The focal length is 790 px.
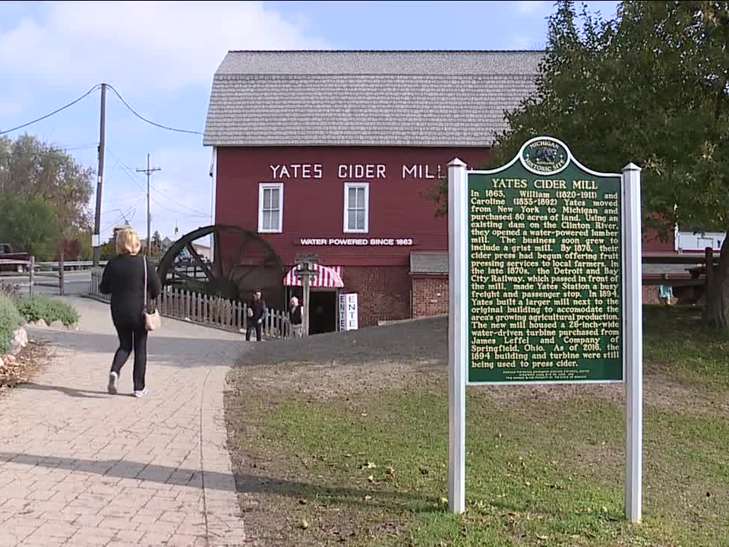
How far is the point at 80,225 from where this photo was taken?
65661mm

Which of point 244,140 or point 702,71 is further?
point 244,140

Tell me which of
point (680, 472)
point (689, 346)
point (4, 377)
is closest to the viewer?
point (680, 472)

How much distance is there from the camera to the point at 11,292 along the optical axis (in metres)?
18.2

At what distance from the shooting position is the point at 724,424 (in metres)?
7.65

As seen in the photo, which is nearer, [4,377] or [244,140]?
[4,377]

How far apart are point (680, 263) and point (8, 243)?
4838cm

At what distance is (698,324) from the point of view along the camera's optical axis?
12227mm

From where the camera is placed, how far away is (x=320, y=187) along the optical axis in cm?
2474

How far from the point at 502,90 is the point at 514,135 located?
43.7 feet

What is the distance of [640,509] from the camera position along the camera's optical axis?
510cm

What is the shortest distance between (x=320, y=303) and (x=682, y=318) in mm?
15469

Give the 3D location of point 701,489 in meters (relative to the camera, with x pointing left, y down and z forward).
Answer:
(-2.50, 1.61, 5.80)

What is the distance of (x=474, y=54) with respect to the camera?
89.4 feet

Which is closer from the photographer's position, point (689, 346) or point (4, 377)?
point (4, 377)

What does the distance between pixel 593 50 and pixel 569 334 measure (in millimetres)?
7644

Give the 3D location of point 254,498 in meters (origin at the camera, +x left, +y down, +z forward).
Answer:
(0.74, 1.51, 5.37)

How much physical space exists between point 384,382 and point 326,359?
1.91m

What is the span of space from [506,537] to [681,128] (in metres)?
6.97

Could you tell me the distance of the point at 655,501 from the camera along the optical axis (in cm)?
551

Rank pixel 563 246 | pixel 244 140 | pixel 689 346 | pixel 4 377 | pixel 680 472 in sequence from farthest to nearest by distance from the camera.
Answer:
1. pixel 244 140
2. pixel 689 346
3. pixel 4 377
4. pixel 680 472
5. pixel 563 246

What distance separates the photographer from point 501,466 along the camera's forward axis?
243 inches

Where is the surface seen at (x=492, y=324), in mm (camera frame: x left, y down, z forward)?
(-842, 332, 5192)
